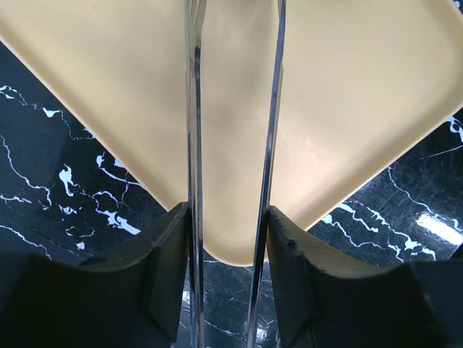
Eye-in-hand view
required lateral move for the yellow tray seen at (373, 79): right
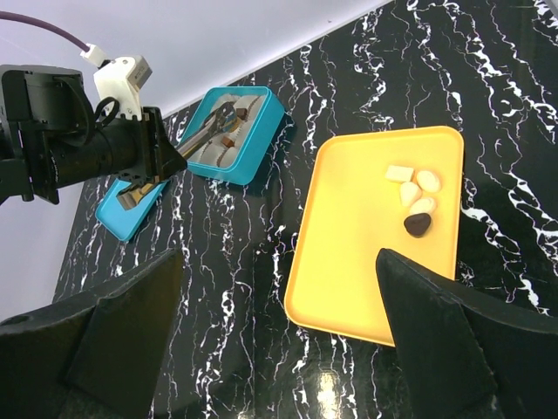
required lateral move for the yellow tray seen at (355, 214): right
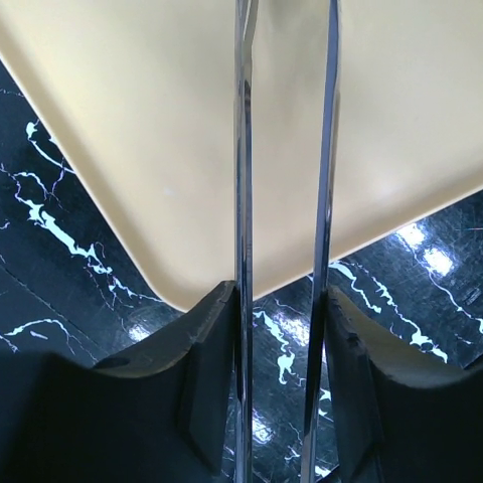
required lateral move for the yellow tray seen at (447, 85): right
